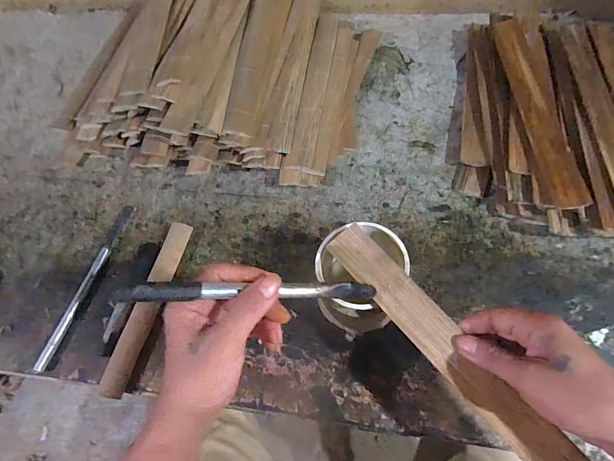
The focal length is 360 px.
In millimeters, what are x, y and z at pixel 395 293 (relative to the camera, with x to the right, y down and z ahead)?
(85, 60, 342)

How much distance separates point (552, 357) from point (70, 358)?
1.673 feet

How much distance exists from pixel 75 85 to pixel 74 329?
495mm

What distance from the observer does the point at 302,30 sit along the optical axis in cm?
63.4

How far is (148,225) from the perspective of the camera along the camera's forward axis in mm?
536

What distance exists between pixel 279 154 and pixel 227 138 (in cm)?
7.8

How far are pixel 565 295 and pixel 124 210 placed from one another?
625 mm

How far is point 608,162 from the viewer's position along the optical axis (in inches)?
18.14

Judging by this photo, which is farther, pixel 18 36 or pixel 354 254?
pixel 18 36

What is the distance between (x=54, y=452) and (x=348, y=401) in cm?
85.4

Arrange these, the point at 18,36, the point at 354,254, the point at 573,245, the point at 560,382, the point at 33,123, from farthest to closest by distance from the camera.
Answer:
the point at 18,36
the point at 33,123
the point at 573,245
the point at 354,254
the point at 560,382

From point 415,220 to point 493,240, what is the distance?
0.349ft

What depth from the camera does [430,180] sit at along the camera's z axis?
0.545 meters

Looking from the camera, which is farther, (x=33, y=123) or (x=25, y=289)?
(x=33, y=123)

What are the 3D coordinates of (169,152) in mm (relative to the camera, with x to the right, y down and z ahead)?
(-216, -123, 560)

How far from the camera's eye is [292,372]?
16.97 inches

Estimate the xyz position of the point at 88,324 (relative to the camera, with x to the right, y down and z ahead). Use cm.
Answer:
(-28.1, 12.1, 45.8)

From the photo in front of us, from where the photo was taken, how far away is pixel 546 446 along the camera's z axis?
29.3 centimetres

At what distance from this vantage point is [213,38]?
547 millimetres

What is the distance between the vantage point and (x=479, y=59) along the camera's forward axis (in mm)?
598

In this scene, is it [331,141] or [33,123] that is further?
[33,123]

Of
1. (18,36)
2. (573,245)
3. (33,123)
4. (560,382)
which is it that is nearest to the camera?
(560,382)

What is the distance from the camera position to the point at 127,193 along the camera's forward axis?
1.860 feet
